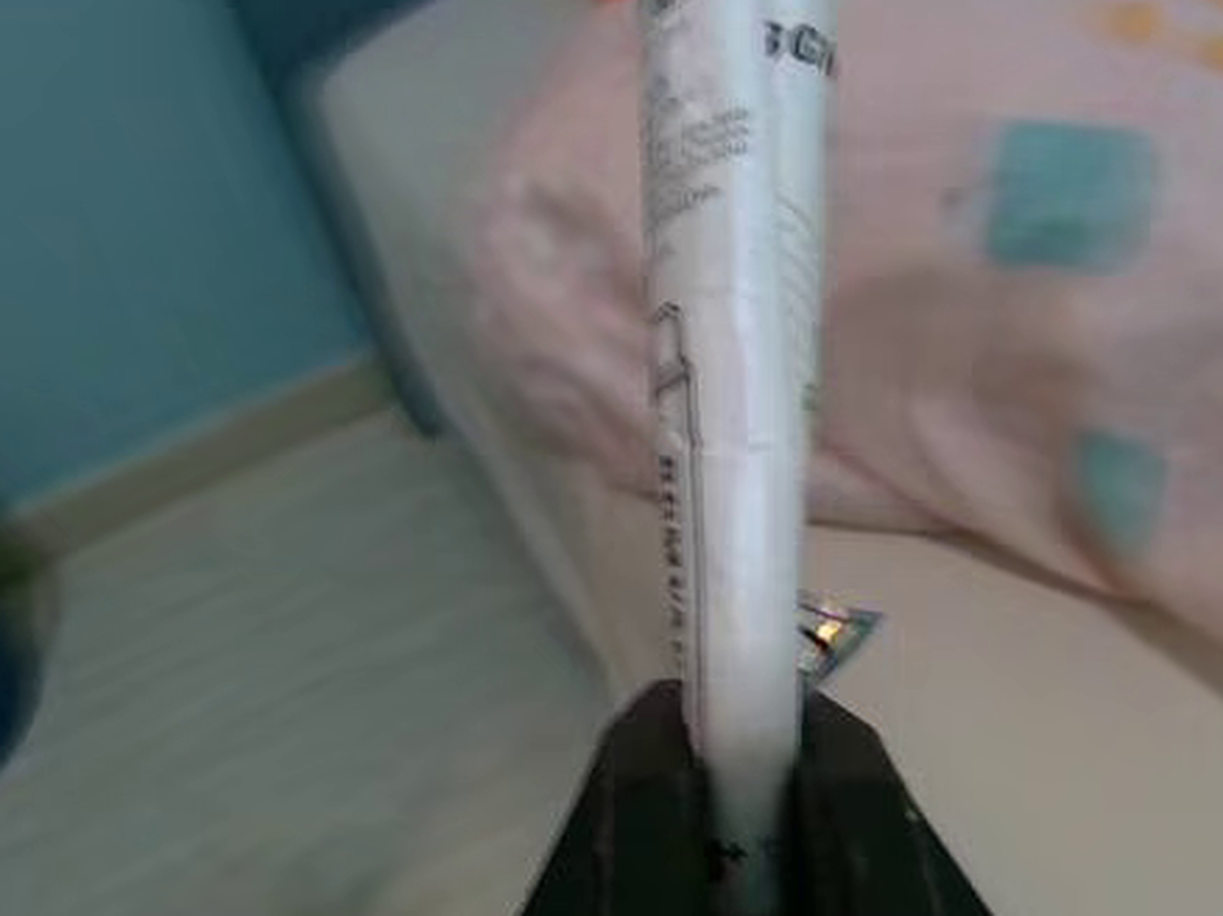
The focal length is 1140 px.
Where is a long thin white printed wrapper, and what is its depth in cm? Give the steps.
Location: (730, 372)
Edge pixels: (656, 419), (802, 416)
Size in the image = sqrt((802 - 656)^2 + (419 - 416)^2) = 146 px
True size ≈ 1.1 cm
Distance from the camera = focal length * true size / size in the image = 1140 * 1.1 / 146 = 8.6 cm
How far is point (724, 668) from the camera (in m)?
0.084
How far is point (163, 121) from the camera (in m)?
0.862
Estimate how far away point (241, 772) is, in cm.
91.8
